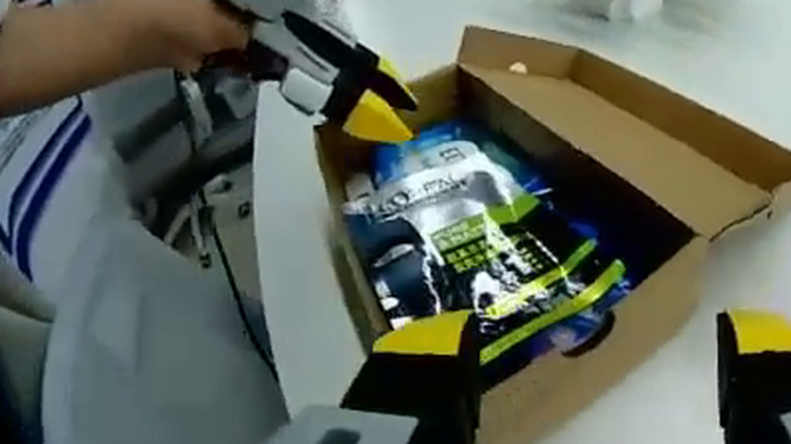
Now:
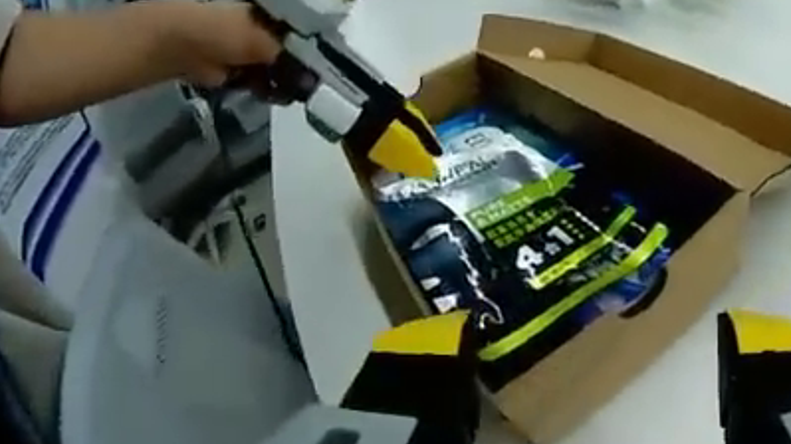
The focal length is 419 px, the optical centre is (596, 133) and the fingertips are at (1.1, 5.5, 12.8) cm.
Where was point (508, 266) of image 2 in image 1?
[465, 292]
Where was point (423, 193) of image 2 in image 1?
[391, 209]
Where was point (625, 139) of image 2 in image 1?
[593, 169]
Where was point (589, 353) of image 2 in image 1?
[537, 386]
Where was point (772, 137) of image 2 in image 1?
[747, 169]
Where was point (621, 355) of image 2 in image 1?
[568, 390]
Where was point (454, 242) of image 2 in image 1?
[417, 262]
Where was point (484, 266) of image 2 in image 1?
[442, 290]
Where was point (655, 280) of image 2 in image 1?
[603, 321]
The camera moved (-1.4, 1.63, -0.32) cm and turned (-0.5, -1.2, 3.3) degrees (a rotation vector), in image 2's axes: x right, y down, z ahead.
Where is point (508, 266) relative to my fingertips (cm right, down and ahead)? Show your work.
In image 1: (465, 292)
Lens distortion: too large to triangulate
Depth ≈ 20.5 cm
Right of the camera ≈ -4.5 cm
Down from the camera ≈ 6.9 cm
Offset = (right, down, depth) - fingertips = (-4.5, 6.9, 20.5) - (1.1, 5.5, 12.8) = (-5.6, 1.4, 7.7) cm
Would closing now pinch that exact spot? no
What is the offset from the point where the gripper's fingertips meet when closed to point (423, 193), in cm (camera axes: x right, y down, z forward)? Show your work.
In image 1: (391, 209)
Lens distortion: too large to triangulate
Depth ≈ 25.7 cm
Right of the camera ≈ -11.4 cm
Down from the camera ≈ 3.9 cm
Offset = (right, down, depth) - fingertips = (-11.4, 3.9, 25.7) - (1.1, 5.5, 12.8) = (-12.5, -1.6, 12.9) cm
Would closing now pinch that exact spot? no
